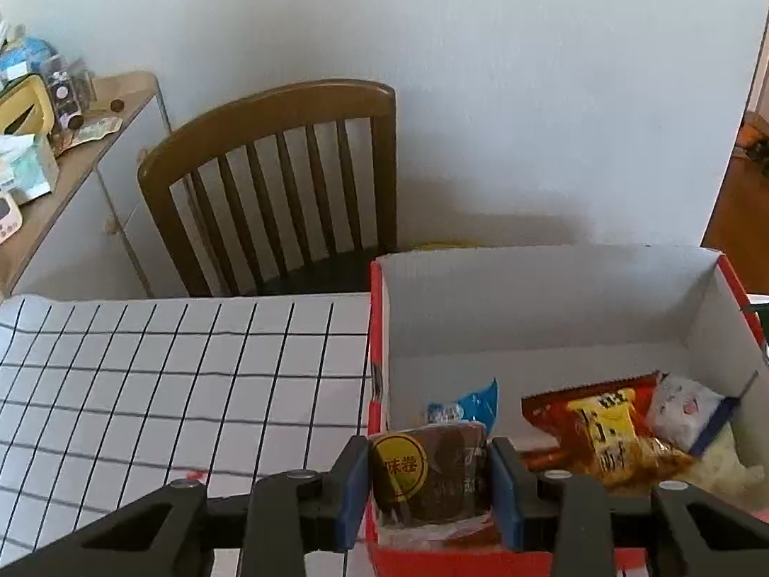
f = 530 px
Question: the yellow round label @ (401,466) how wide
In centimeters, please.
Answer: 1.1 cm

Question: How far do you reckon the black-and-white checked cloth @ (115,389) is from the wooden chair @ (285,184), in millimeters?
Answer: 578 mm

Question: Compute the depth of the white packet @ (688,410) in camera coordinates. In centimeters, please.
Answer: 36.0 cm

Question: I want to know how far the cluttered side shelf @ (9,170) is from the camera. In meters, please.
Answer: 0.571 m

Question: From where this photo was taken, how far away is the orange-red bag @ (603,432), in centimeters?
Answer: 33.0 cm

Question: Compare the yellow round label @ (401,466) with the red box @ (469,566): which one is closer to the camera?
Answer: The yellow round label

